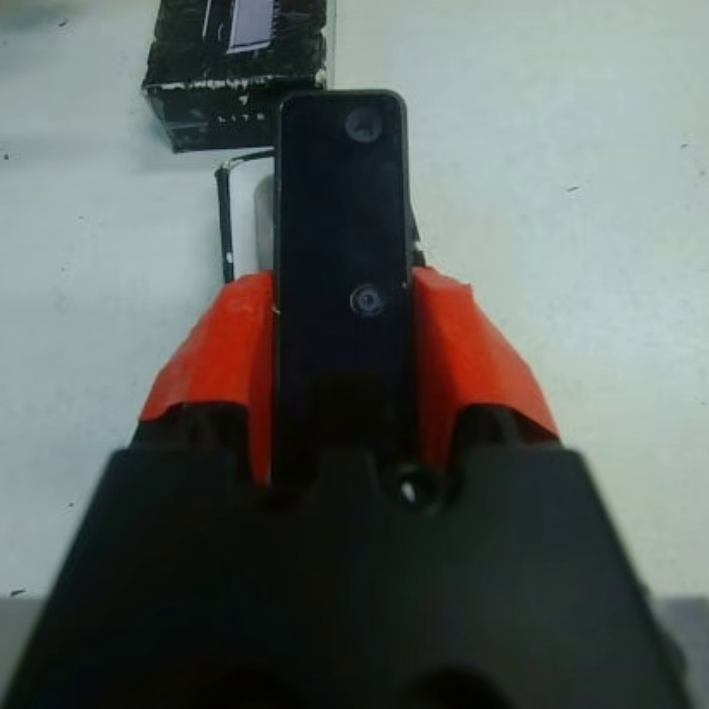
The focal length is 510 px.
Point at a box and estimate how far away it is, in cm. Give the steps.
Location: (244, 30)
Opposite edges: (158, 15), (331, 19)
Apparent span = sqrt((331 - 158)^2 + (19 - 15)^2) = 173 px
Real span ≈ 5.4 cm
Distance from the camera = focal length * real span / apparent span = 510 * 5.4 / 173 = 15.9 cm
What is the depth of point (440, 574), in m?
0.049
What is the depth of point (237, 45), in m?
0.152
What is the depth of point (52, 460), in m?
0.135
